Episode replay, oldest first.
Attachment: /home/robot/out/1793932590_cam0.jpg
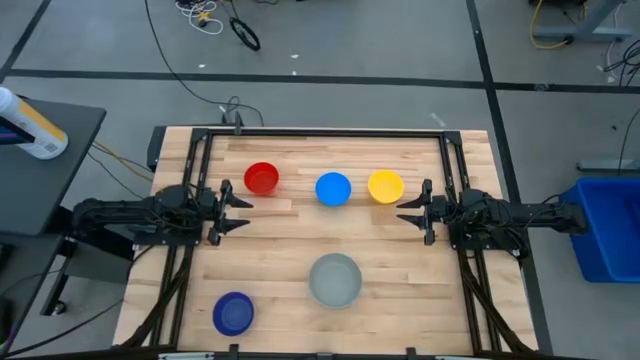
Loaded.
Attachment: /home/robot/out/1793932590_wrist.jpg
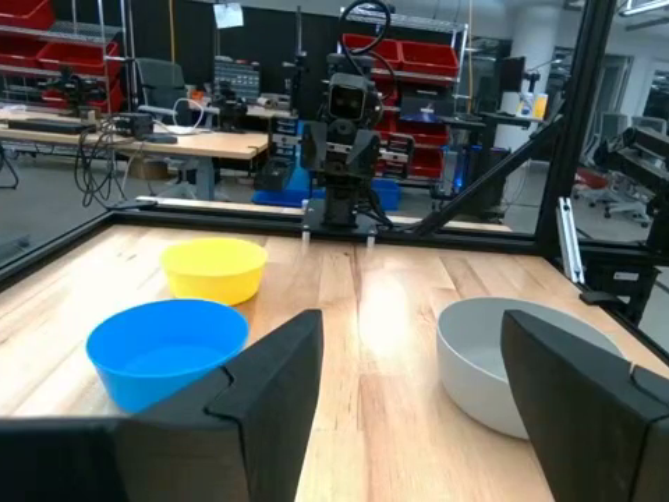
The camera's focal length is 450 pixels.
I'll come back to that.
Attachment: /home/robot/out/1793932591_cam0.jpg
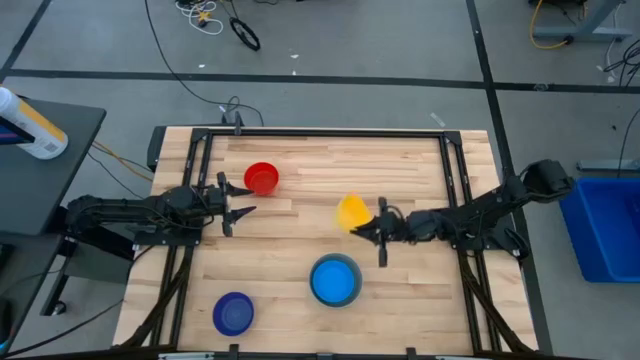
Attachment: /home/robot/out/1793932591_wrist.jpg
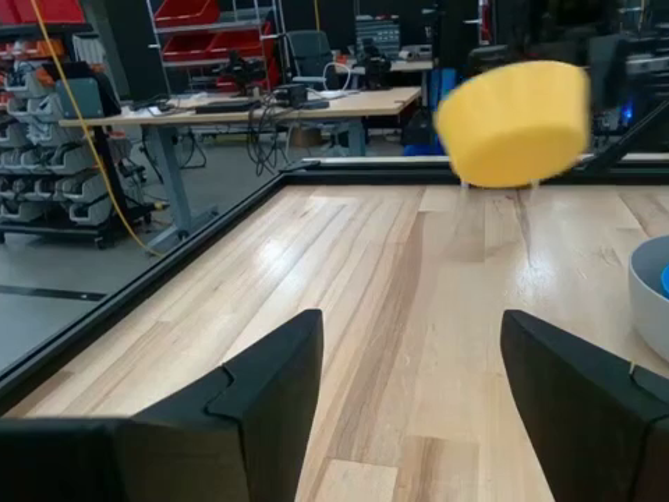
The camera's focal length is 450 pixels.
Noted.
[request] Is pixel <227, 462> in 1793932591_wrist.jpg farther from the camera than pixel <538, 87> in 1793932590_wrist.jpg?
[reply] No.
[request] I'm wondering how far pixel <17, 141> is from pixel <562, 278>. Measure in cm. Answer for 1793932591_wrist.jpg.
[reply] 343cm.
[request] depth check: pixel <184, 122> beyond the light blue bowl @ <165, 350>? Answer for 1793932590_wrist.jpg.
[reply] Yes.
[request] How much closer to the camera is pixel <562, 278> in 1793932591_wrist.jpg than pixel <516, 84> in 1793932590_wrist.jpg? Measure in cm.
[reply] 336cm.
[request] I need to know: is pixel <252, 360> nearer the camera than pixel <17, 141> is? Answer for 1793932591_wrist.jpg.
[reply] Yes.
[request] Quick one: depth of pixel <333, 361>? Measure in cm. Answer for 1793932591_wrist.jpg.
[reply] 37cm.
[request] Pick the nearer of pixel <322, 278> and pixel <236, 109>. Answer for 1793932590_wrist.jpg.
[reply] Pixel <322, 278>.
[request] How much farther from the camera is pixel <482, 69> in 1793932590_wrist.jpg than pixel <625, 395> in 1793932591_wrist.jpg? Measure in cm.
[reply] 419cm.
